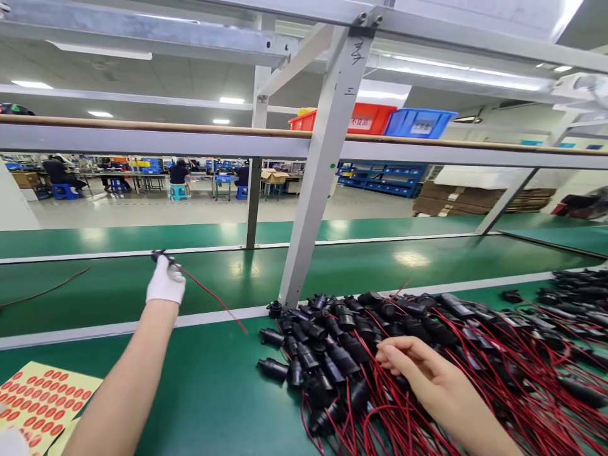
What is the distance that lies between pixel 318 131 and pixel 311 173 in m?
0.09

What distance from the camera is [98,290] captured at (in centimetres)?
51.2

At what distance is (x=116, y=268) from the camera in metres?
0.59

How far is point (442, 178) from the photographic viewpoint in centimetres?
313.8

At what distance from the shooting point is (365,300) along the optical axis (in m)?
0.57

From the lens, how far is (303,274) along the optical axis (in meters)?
0.51

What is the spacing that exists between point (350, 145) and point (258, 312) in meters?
0.63

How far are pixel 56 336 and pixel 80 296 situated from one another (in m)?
0.27

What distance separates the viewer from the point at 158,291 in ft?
1.01

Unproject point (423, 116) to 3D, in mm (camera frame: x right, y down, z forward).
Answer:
(214, -281, 473)

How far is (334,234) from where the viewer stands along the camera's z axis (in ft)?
23.45

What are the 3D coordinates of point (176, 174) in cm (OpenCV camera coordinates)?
(-262.8, -151.3, 366.4)

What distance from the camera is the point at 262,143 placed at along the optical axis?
0.38m

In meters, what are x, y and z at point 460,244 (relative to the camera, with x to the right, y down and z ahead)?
(1.022, 0.156, 1.789)

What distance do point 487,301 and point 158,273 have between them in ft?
3.50

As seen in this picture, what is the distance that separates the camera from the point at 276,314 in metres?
0.54
